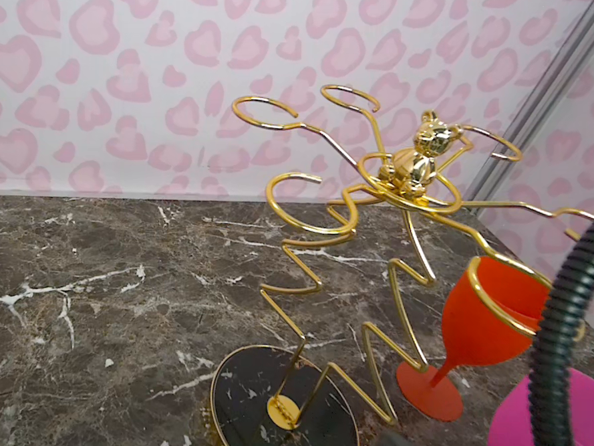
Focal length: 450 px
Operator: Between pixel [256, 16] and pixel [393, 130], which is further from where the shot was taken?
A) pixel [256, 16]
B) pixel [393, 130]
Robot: B)
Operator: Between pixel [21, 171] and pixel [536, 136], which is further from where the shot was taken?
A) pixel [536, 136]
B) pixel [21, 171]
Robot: A)
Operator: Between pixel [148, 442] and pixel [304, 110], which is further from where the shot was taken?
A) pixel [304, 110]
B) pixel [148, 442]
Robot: A)
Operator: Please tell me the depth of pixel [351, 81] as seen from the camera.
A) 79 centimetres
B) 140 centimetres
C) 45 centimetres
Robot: A)
